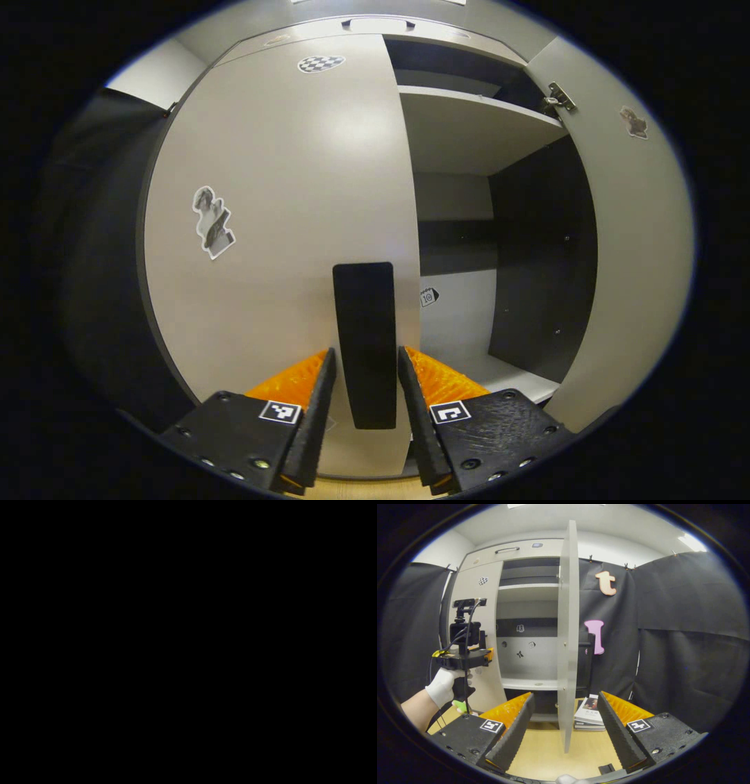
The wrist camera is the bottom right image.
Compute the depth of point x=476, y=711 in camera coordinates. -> about 467 mm
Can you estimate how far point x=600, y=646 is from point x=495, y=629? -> about 821 mm
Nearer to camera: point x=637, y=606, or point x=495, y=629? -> point x=495, y=629
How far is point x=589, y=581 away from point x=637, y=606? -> about 523 mm
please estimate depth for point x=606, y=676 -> about 1077 mm
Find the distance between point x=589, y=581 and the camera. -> about 965 mm
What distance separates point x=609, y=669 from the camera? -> about 1065 mm
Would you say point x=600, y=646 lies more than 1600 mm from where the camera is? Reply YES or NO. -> NO
